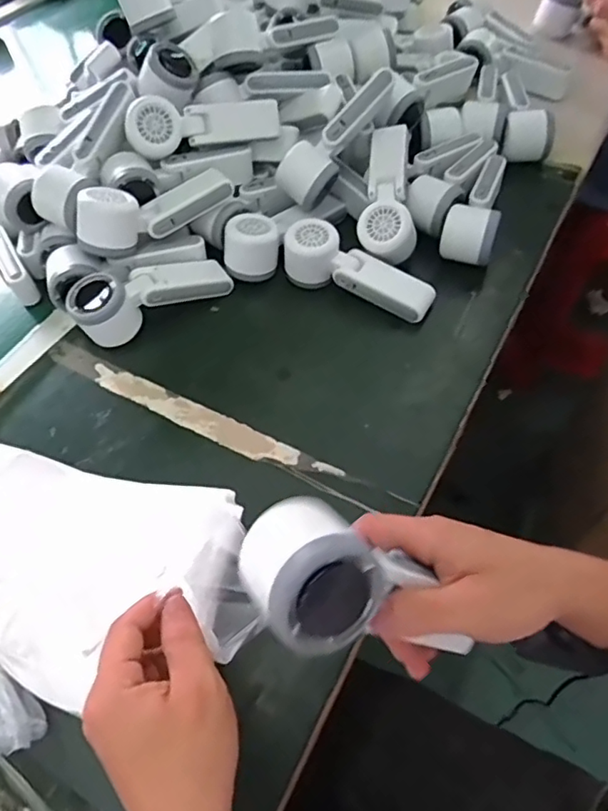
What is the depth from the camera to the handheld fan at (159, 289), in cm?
58.9
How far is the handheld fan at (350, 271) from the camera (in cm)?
60.7
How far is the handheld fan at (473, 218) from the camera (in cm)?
65.3
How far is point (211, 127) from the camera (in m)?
0.613
